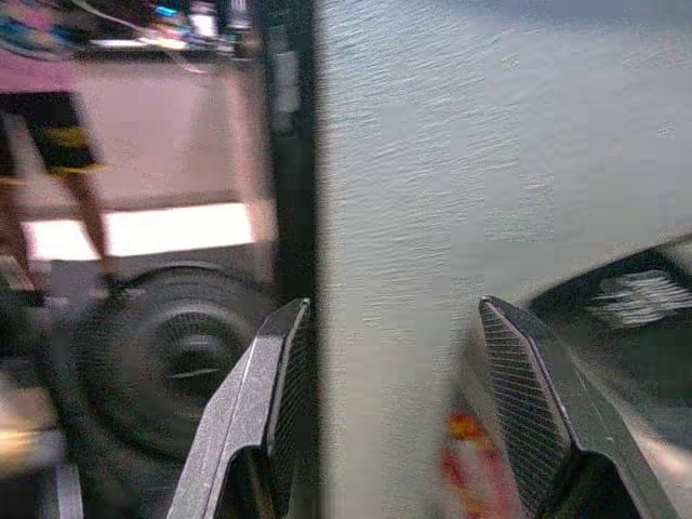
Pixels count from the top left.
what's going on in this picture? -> a blurry, tilted-looking view past two gripper fingers shows a pale flat surface in the middle, with someone's legs and a round black object on the left and a dark shape with some red and yellow on the right.
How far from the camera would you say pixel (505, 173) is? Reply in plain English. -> I'd estimate 40.2 cm.
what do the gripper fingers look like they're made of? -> grey plastic, with dark ridged pads
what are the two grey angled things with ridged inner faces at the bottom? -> the gripper's fingers
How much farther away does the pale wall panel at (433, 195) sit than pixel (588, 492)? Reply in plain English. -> Something like 31.7 cm.
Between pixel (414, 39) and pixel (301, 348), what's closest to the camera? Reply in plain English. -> Pretty sure it's pixel (301, 348).
